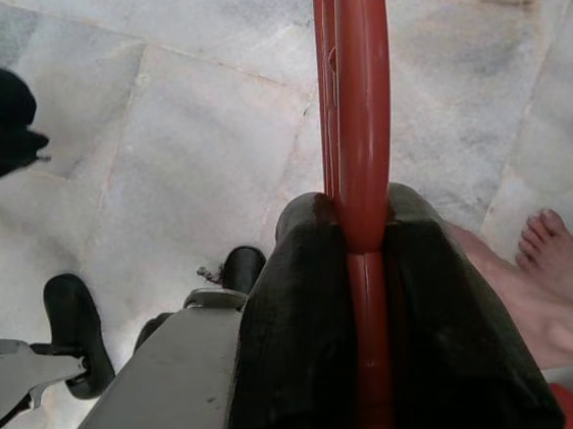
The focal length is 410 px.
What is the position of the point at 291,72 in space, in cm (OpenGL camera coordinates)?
(0.7, 21.7, -63.5)

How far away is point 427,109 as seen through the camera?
64.1 centimetres

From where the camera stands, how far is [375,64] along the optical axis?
0.067 metres

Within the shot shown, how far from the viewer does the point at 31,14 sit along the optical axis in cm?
63.4

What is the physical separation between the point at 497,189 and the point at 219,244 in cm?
44.4

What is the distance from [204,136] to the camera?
2.081ft

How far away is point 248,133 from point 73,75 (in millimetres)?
284

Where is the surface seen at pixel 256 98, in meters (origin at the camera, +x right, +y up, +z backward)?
(-0.046, 0.178, -0.635)

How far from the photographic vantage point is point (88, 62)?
2.080 feet

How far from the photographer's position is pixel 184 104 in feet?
2.080

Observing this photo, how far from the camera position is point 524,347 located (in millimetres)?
58

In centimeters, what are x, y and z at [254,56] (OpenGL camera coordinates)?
(-4.9, 24.2, -63.4)

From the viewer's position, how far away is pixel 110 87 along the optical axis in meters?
0.635

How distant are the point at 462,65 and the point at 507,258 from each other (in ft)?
1.025

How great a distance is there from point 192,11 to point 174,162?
0.763 ft

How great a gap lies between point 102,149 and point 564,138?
722mm

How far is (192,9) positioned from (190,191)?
0.912 ft

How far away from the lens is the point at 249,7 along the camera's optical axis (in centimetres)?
63.3
